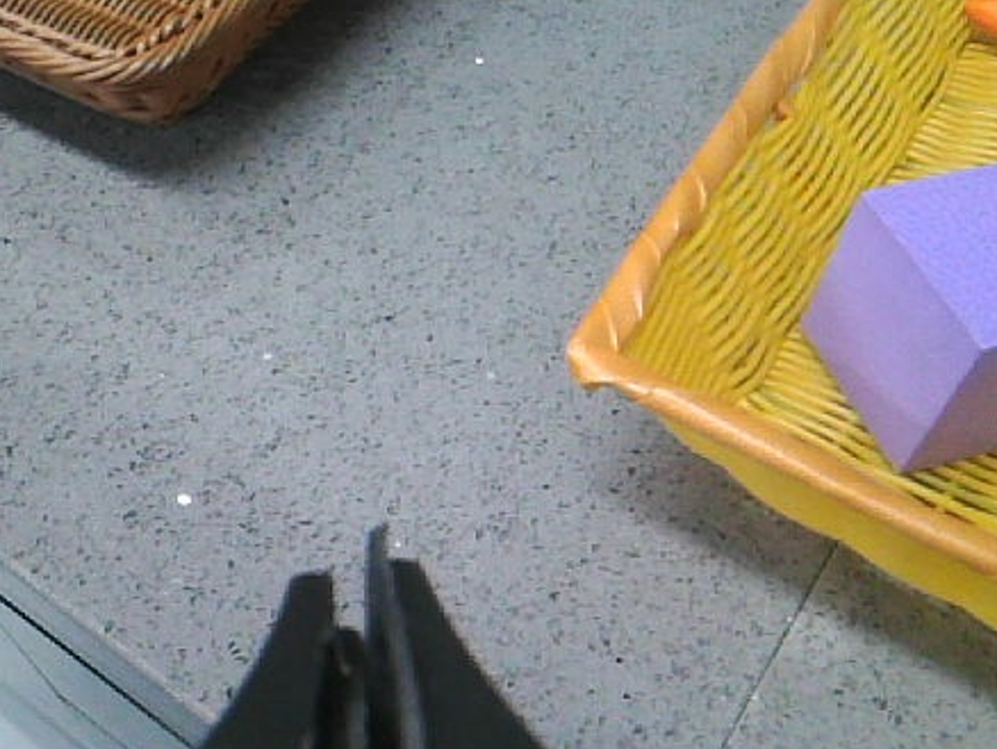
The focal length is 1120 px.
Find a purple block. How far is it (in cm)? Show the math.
Position in the image: (941, 317)
Opposite edges: (922, 181), (979, 451)
Span in pixels = √((979 - 922)² + (451 - 181)²) = 276 px
Physical span ≈ 7.9 cm
Distance = focal length × physical span / span in pixels = 1120 × 7.9 / 276 = 32.1 cm
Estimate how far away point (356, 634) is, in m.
0.11
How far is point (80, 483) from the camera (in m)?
0.38
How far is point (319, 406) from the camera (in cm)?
38.9
